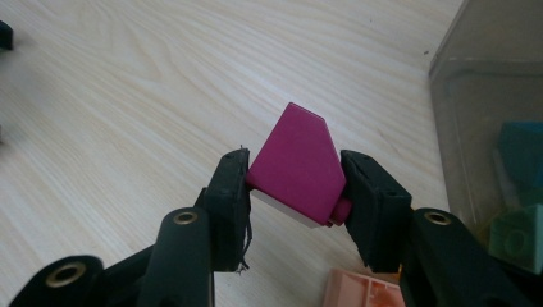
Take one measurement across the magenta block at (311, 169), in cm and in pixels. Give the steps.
True span ≈ 2.9 cm
Endpoints: (265, 143), (343, 188)
Span in the image = √((343 − 265)² + (188 − 143)²) = 90 px
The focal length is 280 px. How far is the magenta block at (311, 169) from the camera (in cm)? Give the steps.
Depth = focal length × true span ÷ span in the image = 280 × 2.9 ÷ 90 = 9.0 cm
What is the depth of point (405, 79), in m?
0.199
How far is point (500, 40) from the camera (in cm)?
20.8
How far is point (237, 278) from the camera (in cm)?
15.4
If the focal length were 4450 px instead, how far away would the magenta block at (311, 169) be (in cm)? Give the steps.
Depth = focal length × true span ÷ span in the image = 4450 × 2.9 ÷ 90 = 143.4 cm
